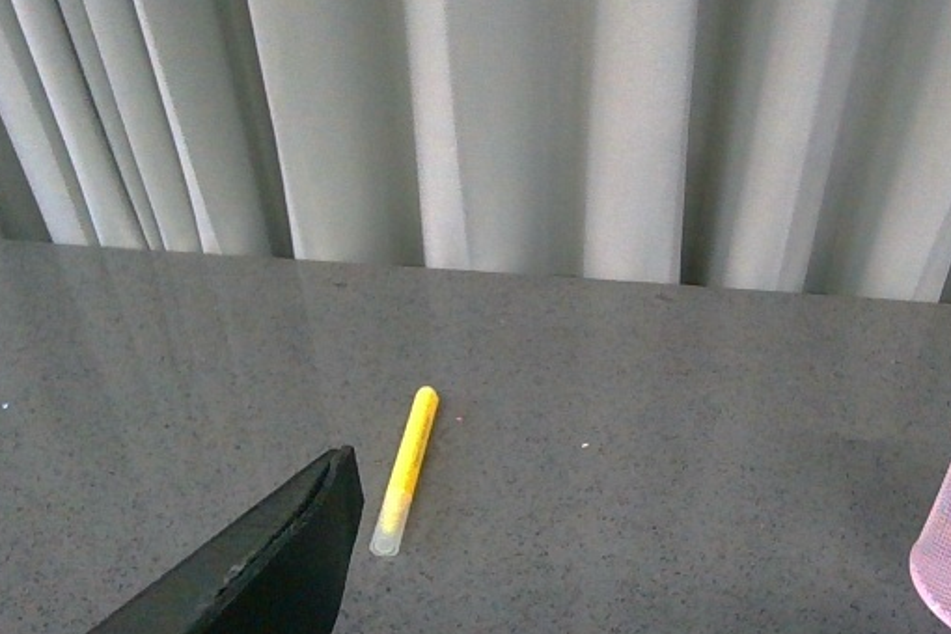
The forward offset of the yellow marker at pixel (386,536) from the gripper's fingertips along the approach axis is 8.4 in.
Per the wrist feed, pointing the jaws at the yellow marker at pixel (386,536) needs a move down.
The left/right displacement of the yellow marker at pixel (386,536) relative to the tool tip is 4.5 in left.
